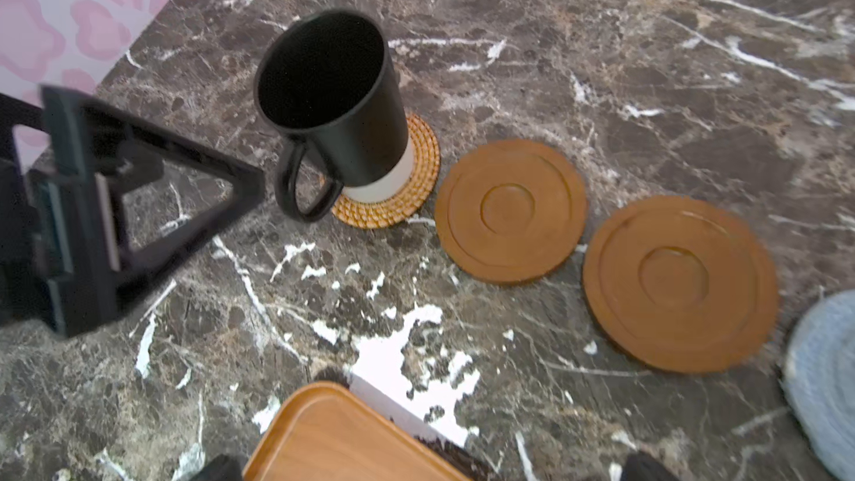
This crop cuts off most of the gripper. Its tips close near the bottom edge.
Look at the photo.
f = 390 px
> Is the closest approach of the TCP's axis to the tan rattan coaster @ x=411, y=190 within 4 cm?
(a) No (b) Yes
(b) Yes
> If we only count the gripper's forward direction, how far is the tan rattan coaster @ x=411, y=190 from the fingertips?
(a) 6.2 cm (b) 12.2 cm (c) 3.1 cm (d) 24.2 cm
(d) 24.2 cm
